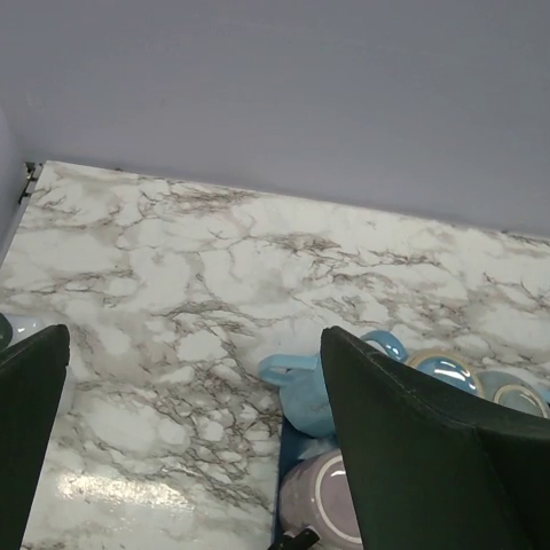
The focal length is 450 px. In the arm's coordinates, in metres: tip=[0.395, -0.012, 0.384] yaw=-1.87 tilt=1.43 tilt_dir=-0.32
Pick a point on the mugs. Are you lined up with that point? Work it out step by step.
Mugs: at (329, 504)
Going straight down, the gripper lands at: (174, 486)
Gap right in the picture ≈ 0.131 m
Gap up in the picture ≈ -0.025 m
Picture right, in the arm's axes = (cos(yaw), sin(yaw)) = (cos(-1.87), sin(-1.87)) = (-0.295, -0.956)
Picture up, in the arm's axes = (-sin(yaw), cos(yaw)) = (0.956, -0.295)
Move = gap right × picture right + gap up × picture up = 0.131 × (-0.295, -0.956) + (-0.025) × (0.956, -0.295) = (-0.063, -0.118) m
Goal = tip + move = (0.395, -0.012) + (-0.063, -0.118) = (0.332, -0.130) m
Length of the move = √((-0.063)² + (-0.118)²) = 0.134 m
Lined up (within 0.02 m)? 0.134 ≥ 0.02, so no
